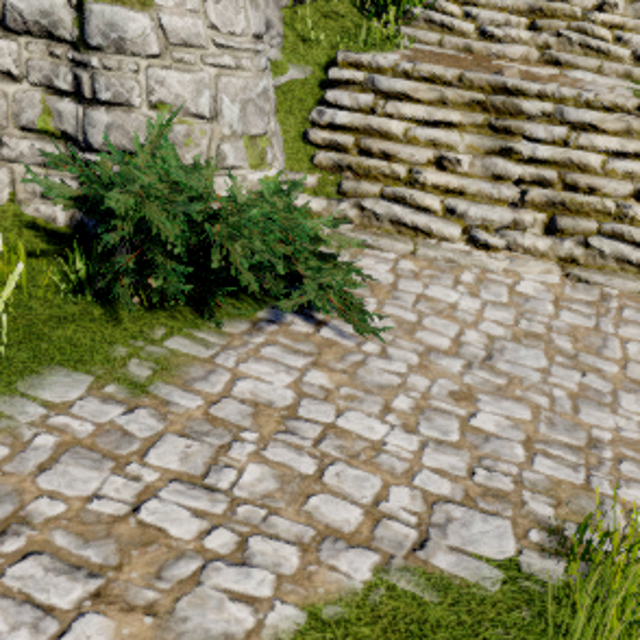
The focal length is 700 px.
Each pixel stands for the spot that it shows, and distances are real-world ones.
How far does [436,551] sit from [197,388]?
6.57 feet

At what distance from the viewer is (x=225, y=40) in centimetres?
658

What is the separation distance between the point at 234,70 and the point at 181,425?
3648 mm

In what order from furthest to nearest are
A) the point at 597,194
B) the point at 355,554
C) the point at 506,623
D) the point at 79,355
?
the point at 597,194 → the point at 79,355 → the point at 355,554 → the point at 506,623

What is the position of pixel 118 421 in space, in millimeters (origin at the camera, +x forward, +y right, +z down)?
(4192, -1197, 630)

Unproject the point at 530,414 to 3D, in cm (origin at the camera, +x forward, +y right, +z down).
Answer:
(524, 162, 74)

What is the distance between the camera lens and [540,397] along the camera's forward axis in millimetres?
5546

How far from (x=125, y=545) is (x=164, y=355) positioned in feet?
6.60

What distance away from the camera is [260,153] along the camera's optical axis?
687 cm

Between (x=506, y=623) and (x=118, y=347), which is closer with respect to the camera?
(x=506, y=623)

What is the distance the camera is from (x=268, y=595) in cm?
305

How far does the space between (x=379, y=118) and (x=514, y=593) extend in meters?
6.77

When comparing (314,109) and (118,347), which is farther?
(314,109)

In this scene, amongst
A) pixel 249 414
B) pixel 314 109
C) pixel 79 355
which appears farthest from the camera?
pixel 314 109

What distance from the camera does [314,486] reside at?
12.9 feet

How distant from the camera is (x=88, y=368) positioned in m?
4.71

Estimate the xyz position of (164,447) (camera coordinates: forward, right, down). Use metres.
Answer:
(4.03, -0.90, 0.76)

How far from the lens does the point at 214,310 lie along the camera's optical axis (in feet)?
19.5

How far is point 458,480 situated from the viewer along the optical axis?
425 cm

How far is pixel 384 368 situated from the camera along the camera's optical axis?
5.51 meters

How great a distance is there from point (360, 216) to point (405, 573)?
5324 millimetres

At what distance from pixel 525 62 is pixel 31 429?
30.4 feet

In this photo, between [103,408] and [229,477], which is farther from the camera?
[103,408]
